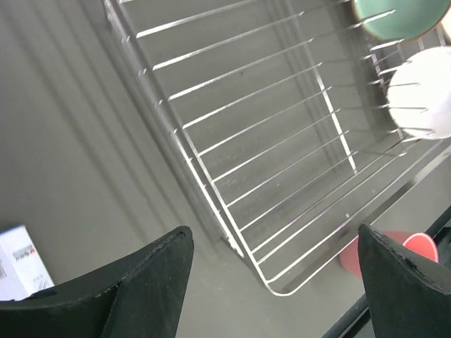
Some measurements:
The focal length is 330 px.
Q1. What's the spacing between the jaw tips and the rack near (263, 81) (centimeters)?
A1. Close to 27.9cm.

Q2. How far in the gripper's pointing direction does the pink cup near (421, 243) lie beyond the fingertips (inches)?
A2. Looks like 5.1in.

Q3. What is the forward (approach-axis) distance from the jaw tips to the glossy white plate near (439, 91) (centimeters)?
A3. 29.5cm from the fingertips.

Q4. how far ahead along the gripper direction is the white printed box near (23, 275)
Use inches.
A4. 1.3in along the approach axis.

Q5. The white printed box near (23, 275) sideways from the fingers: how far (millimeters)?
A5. It comes to 201mm to the left.

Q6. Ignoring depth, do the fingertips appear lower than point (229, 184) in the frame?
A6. Yes.

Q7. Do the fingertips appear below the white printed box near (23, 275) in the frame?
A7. No.

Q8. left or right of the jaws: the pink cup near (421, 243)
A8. For the pink cup near (421, 243), it's right.

